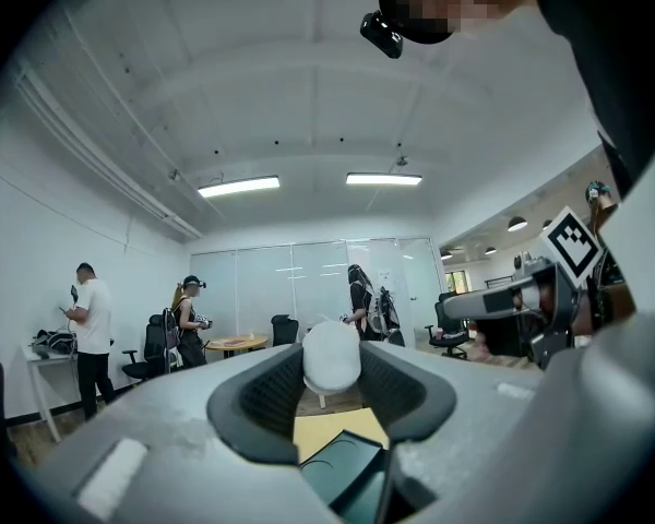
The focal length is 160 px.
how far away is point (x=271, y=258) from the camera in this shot 282 centimeters.
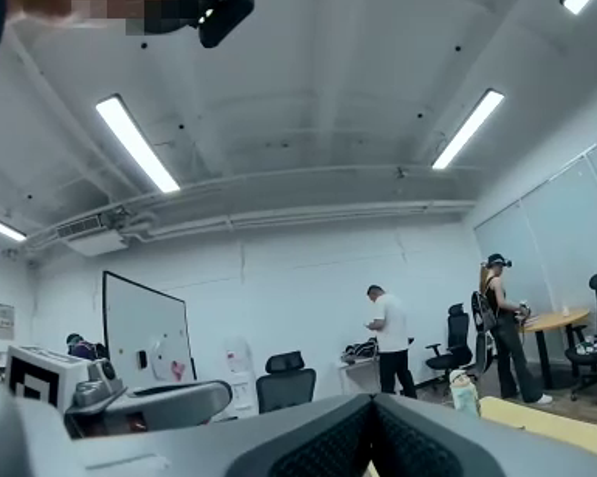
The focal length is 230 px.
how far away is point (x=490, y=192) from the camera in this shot 265 centimeters.
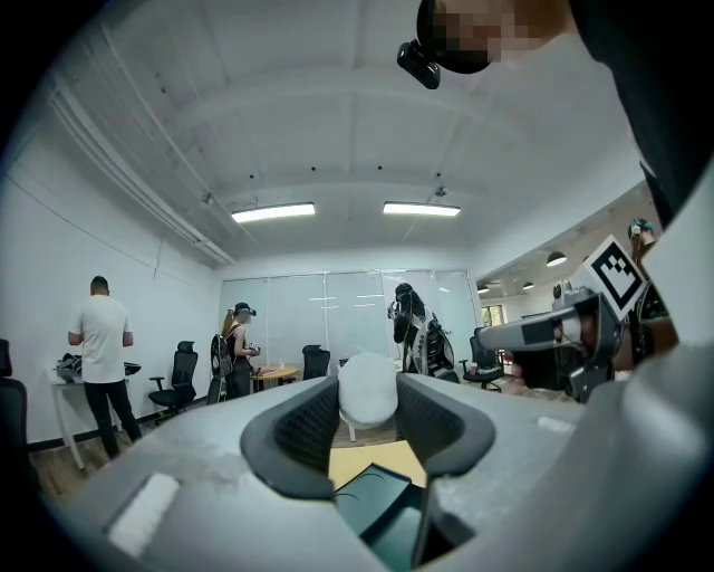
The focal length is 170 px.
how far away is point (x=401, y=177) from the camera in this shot 234 centimeters.
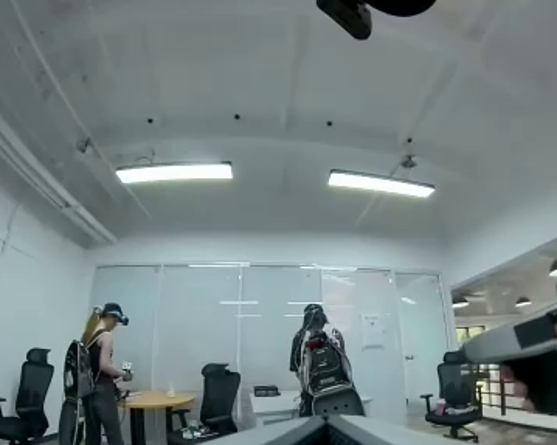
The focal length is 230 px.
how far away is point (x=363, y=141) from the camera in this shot 270 centimeters.
